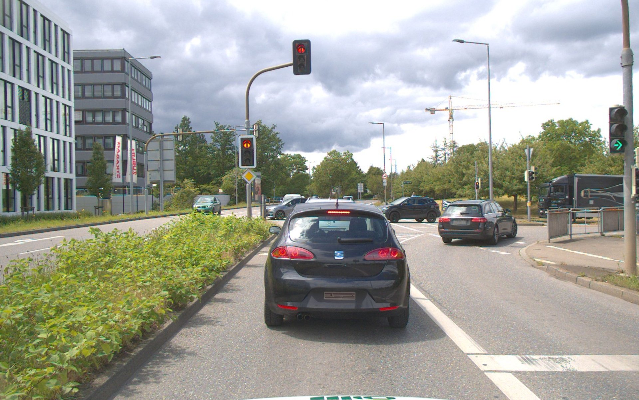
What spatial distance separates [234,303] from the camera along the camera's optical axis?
25.6 feet

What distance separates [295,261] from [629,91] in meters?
7.64

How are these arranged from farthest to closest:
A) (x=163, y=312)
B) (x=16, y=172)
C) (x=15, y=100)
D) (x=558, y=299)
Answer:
(x=15, y=100)
(x=16, y=172)
(x=558, y=299)
(x=163, y=312)

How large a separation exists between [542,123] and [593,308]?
6466 cm

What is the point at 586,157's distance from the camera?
6343 centimetres

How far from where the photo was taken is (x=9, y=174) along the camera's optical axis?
42815mm

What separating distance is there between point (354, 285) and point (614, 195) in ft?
127

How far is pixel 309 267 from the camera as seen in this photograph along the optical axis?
232 inches

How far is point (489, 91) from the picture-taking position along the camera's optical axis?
106 ft

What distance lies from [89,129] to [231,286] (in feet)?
234

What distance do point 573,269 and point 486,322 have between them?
496cm

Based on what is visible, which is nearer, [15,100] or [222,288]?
[222,288]

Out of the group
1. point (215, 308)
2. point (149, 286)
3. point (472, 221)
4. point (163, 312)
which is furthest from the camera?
point (472, 221)

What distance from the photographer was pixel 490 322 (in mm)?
6894

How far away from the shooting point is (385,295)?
228 inches

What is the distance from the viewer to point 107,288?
6.93 meters

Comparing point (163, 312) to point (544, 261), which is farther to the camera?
point (544, 261)

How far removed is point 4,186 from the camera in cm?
4200

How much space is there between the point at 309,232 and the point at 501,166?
4320cm

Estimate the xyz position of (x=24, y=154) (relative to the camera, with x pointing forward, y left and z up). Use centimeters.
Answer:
(3507, 1958, 264)

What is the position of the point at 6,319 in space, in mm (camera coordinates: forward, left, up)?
(4634, 2745, -1007)

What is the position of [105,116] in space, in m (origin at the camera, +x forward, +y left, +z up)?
(73.36, 29.95, 10.37)
